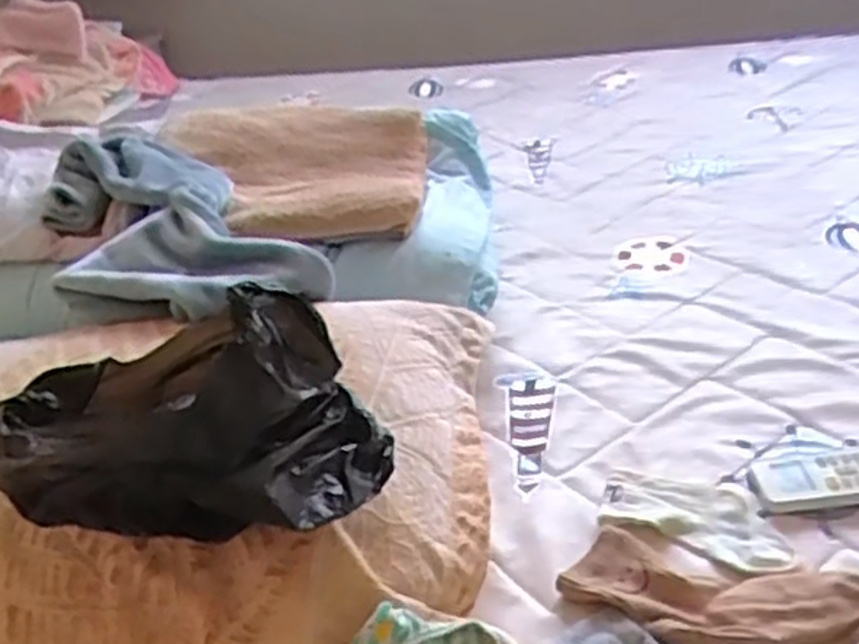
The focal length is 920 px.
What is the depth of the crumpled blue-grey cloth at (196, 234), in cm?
93.3
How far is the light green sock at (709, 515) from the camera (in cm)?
73.6
